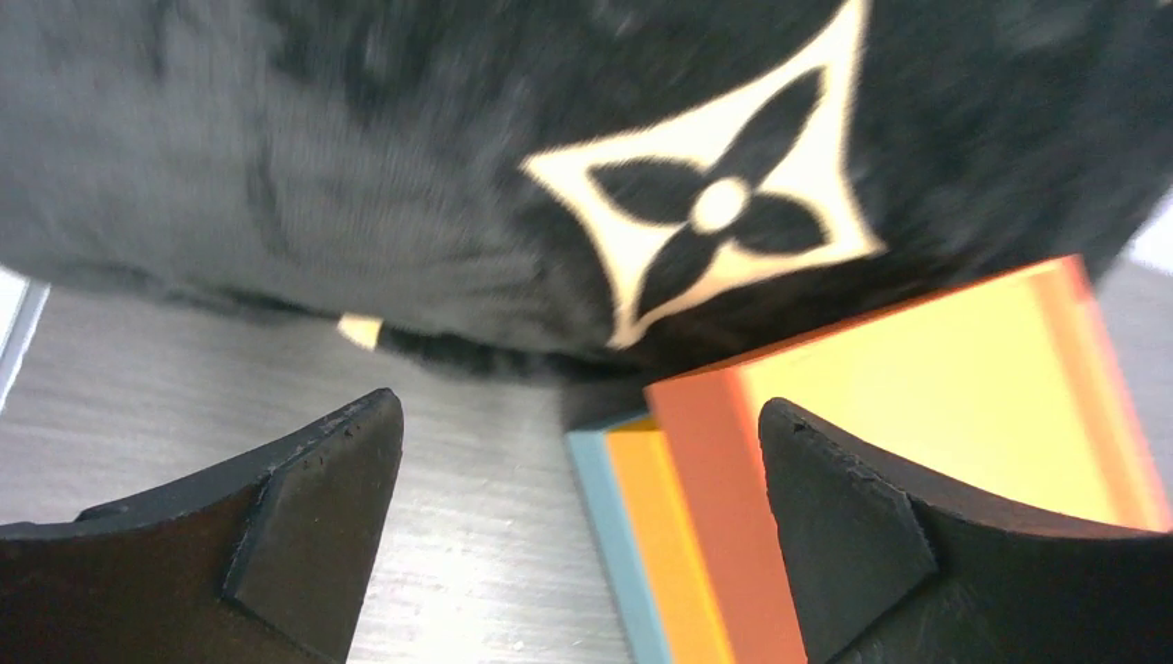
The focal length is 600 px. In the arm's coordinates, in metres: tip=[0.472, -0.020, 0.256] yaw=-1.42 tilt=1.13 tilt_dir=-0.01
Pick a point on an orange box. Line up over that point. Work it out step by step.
Orange box: pixel (967, 379)
Where the gripper would land: (462, 448)
Offset right in the picture ≈ 0.156 m
Offset up in the picture ≈ 0.017 m
Picture right, in the arm's axes = (cos(yaw), sin(yaw)) = (cos(-1.42), sin(-1.42)) = (0.150, -0.989)
Picture up, in the arm's axes = (-sin(yaw), cos(yaw)) = (0.989, 0.150)
Move = offset right · picture right + offset up · picture up = 0.156 · (0.150, -0.989) + 0.017 · (0.989, 0.150) = (0.040, -0.152) m
Goal = tip + move = (0.472, -0.020) + (0.040, -0.152) = (0.512, -0.172) m
Distance to move = √(0.040² + (-0.152)²) = 0.157 m
Lined up before moving (within 0.02 m)? 0.157 ≥ 0.02, so no
